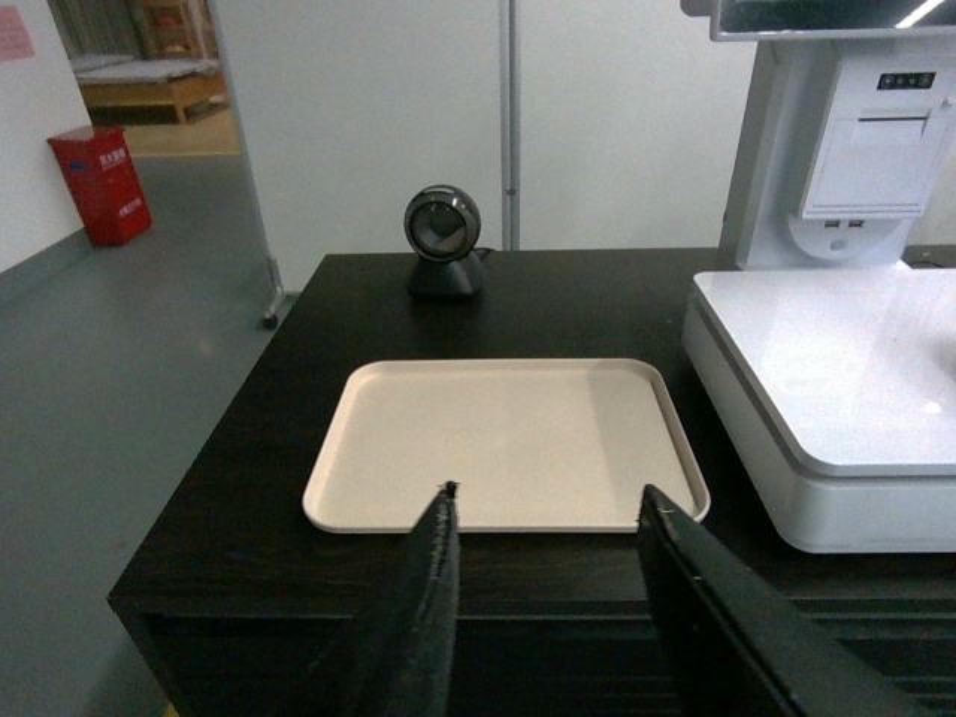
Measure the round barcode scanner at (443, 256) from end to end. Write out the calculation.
Actual size: about 13.3 cm
Edge pixels: (442, 185), (445, 299)
Size in pixels = sqrt((445 - 442)^2 + (299 - 185)^2) = 114 px
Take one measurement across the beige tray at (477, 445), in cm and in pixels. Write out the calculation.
Actual size: about 30.2 cm
Edge pixels: (321, 446), (687, 444)
Size in pixels = sqrt((687 - 321)^2 + (446 - 444)^2) = 366 px
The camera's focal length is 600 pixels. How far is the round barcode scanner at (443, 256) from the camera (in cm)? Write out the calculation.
Distance = focal length * actual size / size in pixels = 600 * 13.3 / 114 = 70.0 cm
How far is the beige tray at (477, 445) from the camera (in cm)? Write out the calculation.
Distance = focal length * actual size / size in pixels = 600 * 30.2 / 366 = 49.5 cm
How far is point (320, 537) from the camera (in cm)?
43.8
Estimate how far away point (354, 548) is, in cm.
42.9
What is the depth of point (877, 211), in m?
0.598
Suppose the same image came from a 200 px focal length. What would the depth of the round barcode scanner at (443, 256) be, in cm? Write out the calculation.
Distance = focal length * actual size / size in pixels = 200 * 13.3 / 114 = 23.3 cm
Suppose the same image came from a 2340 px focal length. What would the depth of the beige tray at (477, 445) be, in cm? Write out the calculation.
Distance = focal length * actual size / size in pixels = 2340 * 30.2 / 366 = 193.1 cm
